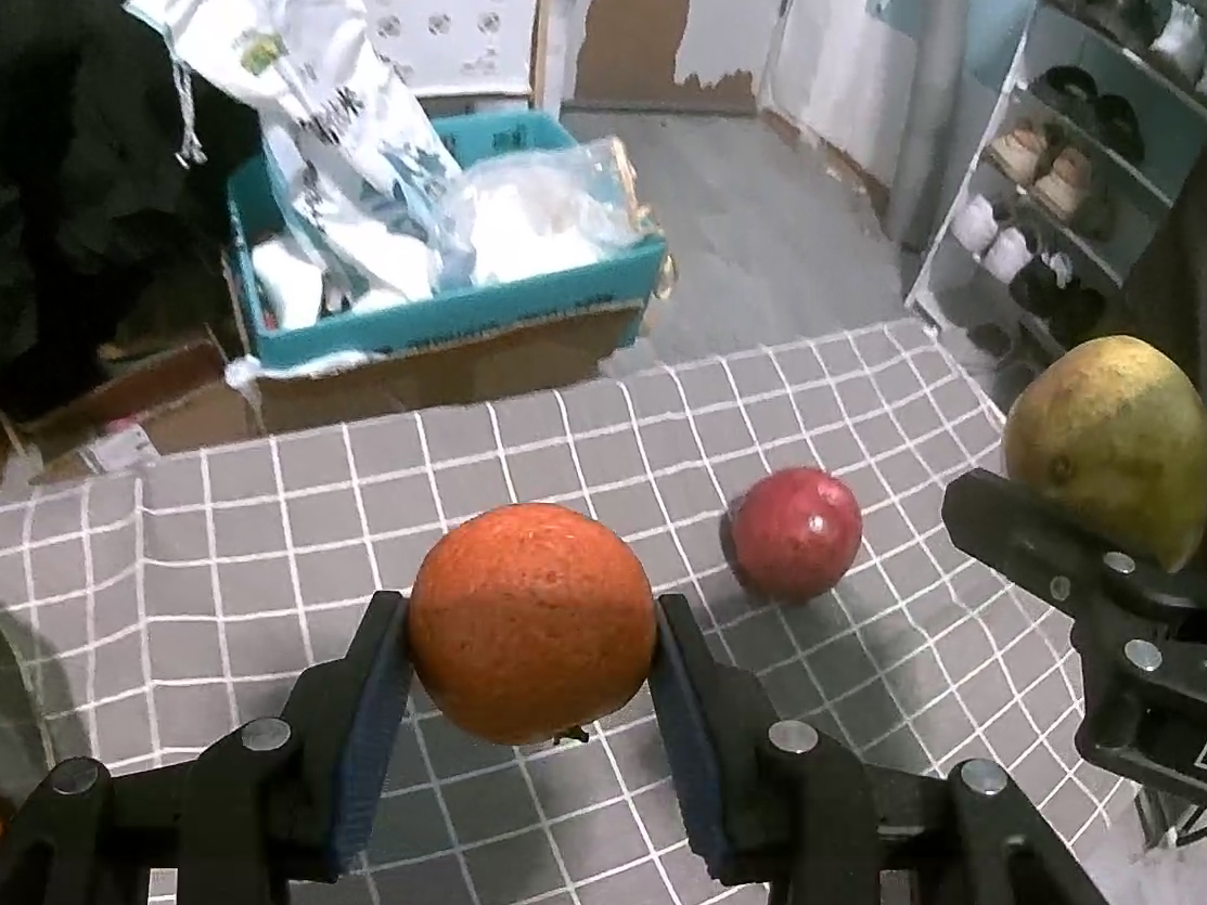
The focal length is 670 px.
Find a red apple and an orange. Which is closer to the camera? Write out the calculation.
Red apple: at (797, 519), depth: about 31.5 cm
Orange: at (531, 607), depth: about 9.9 cm
Depths: 9.9 < 31.5
Answer: orange
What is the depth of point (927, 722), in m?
0.299
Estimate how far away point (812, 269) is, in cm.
122.9
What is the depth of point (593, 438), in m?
0.386
